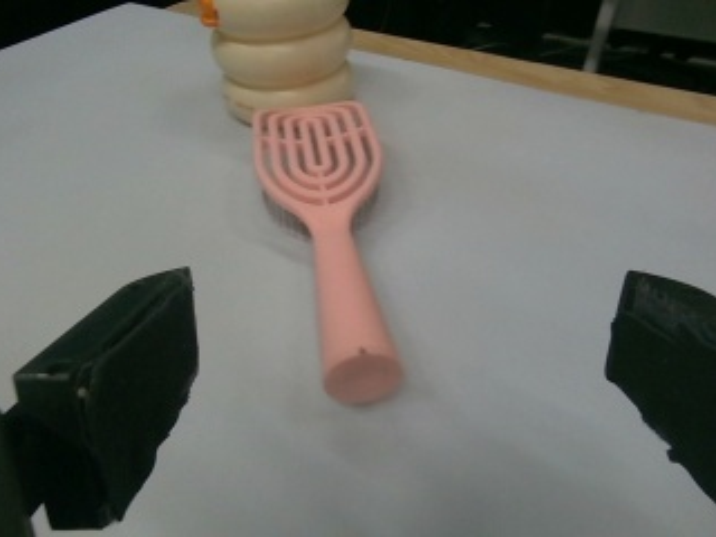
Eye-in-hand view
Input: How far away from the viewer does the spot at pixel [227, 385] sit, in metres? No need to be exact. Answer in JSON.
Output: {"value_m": 0.21}
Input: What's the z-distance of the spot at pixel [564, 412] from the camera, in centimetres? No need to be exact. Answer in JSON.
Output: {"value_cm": 20}
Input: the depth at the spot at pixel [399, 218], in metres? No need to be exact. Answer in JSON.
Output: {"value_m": 0.29}
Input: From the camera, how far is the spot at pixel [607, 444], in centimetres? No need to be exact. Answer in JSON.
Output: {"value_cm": 19}
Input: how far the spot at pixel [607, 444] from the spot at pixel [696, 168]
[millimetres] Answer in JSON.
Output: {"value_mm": 215}
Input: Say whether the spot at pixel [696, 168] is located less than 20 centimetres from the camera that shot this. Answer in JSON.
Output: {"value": false}
